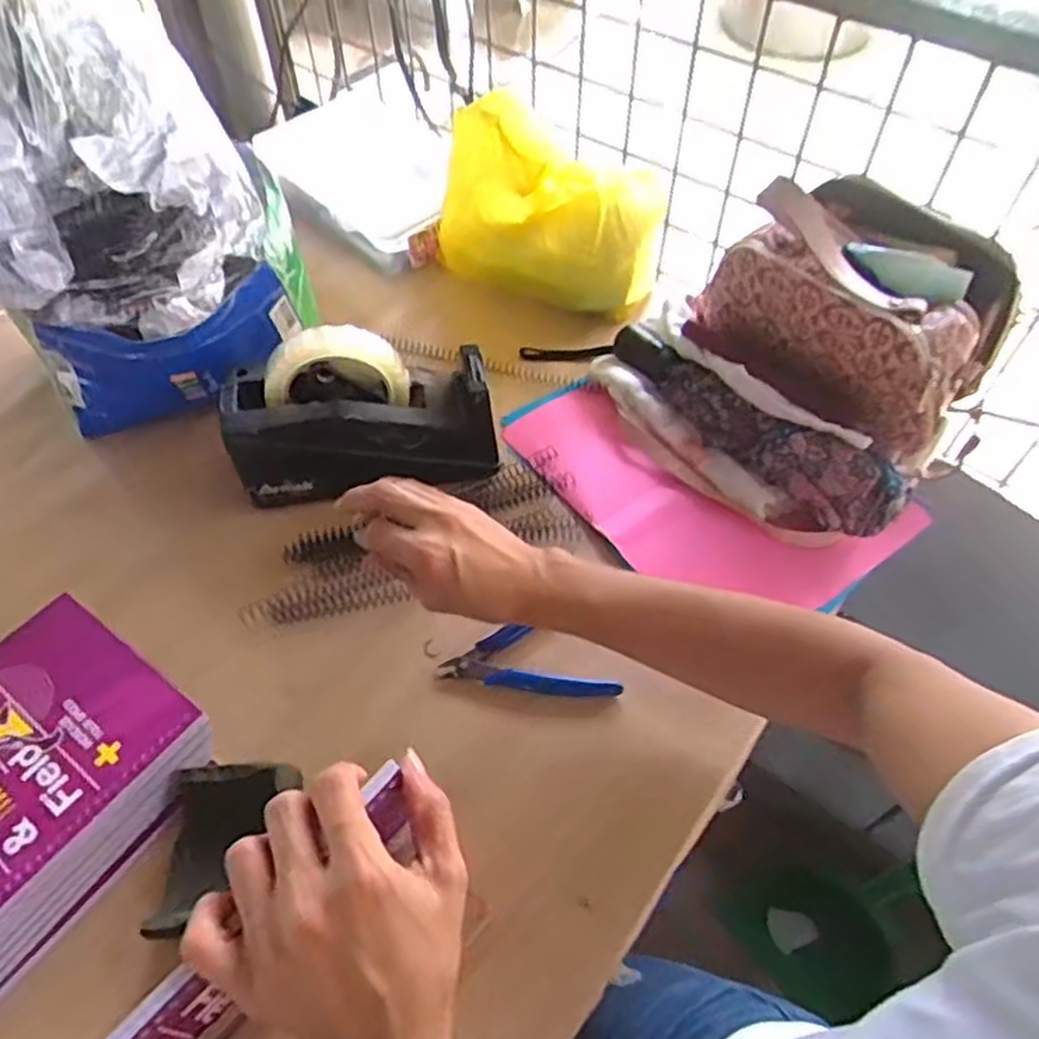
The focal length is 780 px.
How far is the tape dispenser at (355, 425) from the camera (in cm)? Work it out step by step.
Opposite edges: (222, 439), (491, 404)
Real size ≈ 21.4 cm
Apparent size = √((491 - 222)² + (439 - 404)²) = 271 px
Distance = focal length · real size / apparent size = 780 · 21.4 / 271 = 61.6 cm
